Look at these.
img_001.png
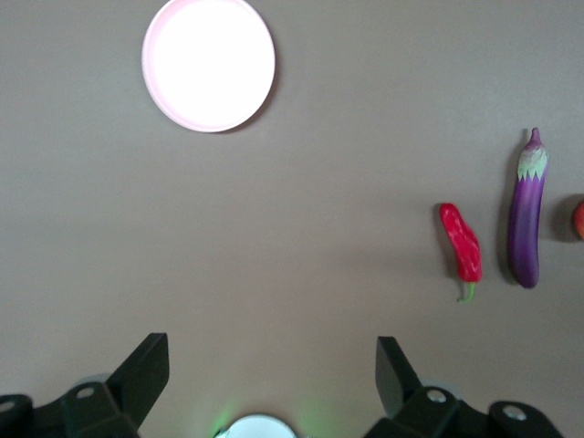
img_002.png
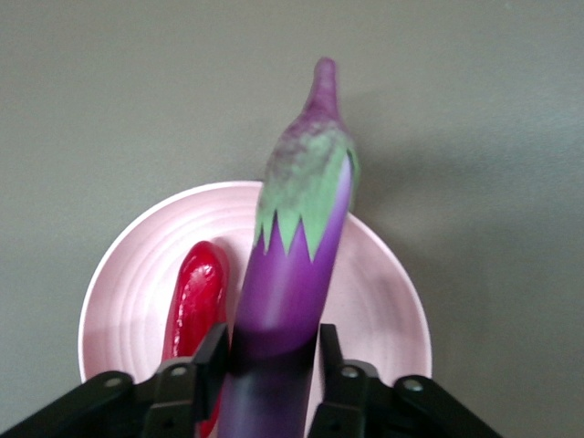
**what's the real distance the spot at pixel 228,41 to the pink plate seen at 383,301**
17.6 centimeters

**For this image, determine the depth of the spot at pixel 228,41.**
20.8 centimeters

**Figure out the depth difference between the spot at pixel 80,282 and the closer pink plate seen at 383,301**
3.1 centimeters

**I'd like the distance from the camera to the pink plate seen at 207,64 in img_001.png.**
53.1 centimeters

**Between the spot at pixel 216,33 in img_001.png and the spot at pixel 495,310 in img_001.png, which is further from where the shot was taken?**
The spot at pixel 495,310 in img_001.png

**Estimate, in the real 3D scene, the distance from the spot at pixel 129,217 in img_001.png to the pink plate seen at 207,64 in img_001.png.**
28.6 centimeters

